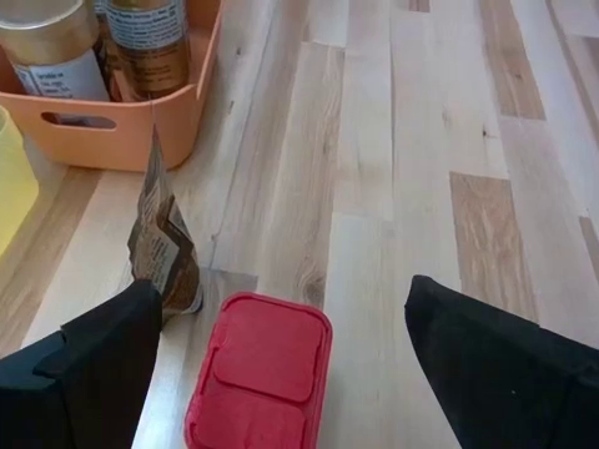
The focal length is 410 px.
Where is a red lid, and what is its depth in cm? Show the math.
Position in the image: (260, 391)
Opposite edges: (203, 367), (323, 387)
Span in the image = √((323 − 203)² + (387 − 367)²) = 122 px
Real span ≈ 4.7 cm
Distance = focal length × real span ÷ span in the image = 410 × 4.7 ÷ 122 = 15.8 cm
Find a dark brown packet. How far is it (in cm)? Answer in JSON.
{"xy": [162, 256], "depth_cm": 20.9}
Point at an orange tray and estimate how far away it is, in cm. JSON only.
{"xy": [112, 149], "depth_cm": 28.2}
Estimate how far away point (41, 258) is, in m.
0.273
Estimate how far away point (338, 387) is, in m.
0.231
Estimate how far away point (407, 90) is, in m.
0.368
